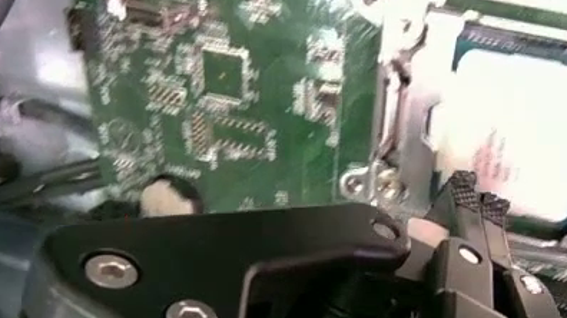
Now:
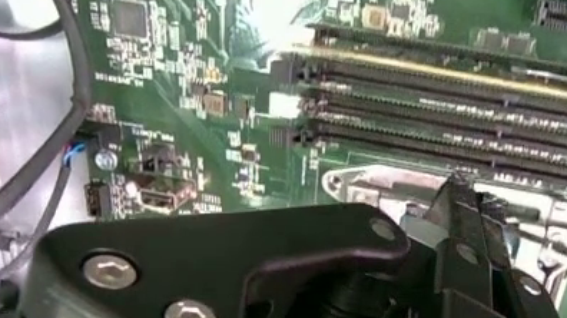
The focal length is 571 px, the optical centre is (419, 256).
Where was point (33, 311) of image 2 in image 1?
on the gripper
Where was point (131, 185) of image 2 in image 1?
[114, 0]
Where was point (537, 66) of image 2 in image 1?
out of view
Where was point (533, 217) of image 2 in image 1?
out of view
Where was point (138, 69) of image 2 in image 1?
out of view
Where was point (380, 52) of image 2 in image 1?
out of view
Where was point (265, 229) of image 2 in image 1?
on the gripper
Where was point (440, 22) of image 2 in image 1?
out of view
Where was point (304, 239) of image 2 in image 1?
on the gripper
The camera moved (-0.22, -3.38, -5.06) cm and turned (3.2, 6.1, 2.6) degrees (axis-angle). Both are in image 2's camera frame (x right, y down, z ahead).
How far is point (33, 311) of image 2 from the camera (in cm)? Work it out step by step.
In image 1: it moves with the camera, so can't triangulate
Estimated depth: about 7.0 cm
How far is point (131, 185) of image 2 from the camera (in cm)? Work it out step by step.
In image 1: (114, 0)
Lens distortion: small
Corrected for the turn = (114, 0) rotated by (-3.2, -6.1, -2.6) degrees = (28, 38)
Parallax in y = 38 - 185 = -147 px
Pixels from centre = 38 - 256 = -218 px
Depth = (focal length * move down - pixels from centre * move ahead) / parallax = (571 * (-3.38) - (-218) * (-5.06)) / (-147) = (-1929.98 - 1103.08) / (-147) = -3033.06 / (-147) = 20.6 cm
